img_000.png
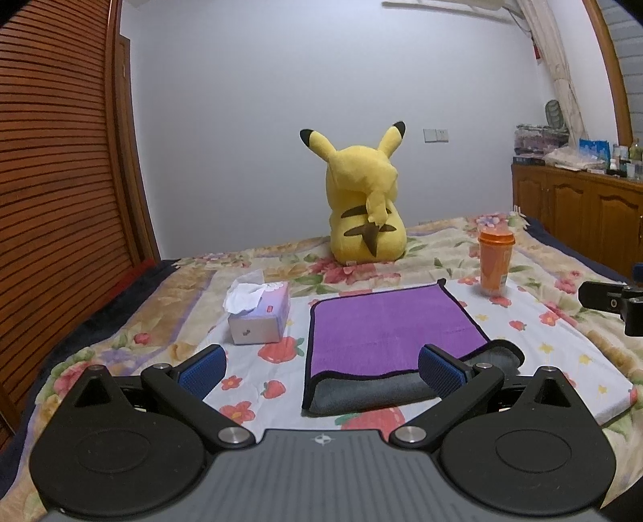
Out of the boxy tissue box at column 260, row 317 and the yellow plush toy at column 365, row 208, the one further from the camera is the yellow plush toy.
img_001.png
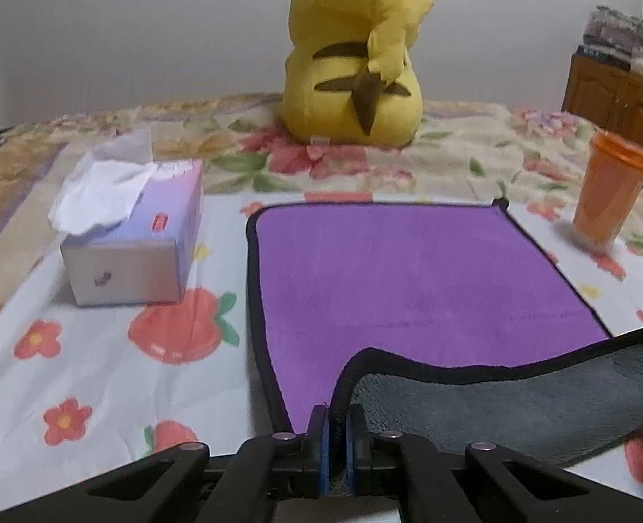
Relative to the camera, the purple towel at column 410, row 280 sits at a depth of 338 mm.
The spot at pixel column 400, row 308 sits 308 mm from the camera.
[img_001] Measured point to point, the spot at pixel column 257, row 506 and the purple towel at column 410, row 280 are 285 mm apart.
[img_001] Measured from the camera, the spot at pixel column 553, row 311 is 320 mm away.
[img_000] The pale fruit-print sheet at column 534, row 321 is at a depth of 447 mm.
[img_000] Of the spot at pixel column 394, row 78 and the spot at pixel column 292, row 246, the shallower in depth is the spot at pixel column 292, row 246.
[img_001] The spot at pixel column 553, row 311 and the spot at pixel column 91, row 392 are 354 mm apart.
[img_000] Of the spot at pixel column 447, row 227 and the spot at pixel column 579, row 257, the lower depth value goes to the spot at pixel column 579, row 257.
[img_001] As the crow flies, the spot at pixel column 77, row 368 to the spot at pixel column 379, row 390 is 202 mm.
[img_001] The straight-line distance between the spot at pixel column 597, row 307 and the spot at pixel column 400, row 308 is 201 mm.
